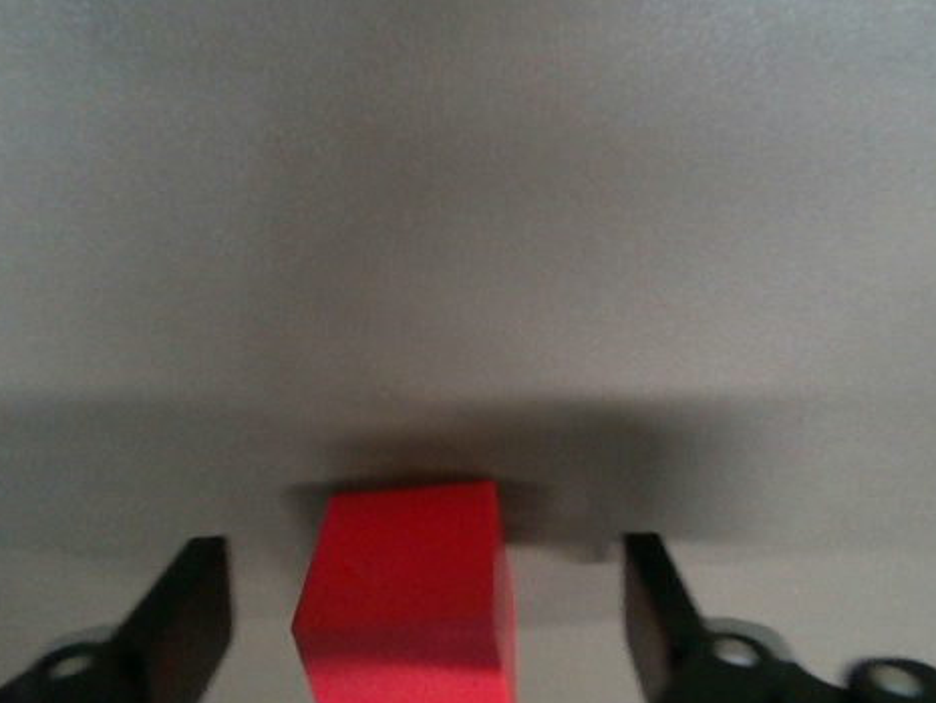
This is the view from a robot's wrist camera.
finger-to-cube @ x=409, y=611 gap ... 4 centimetres
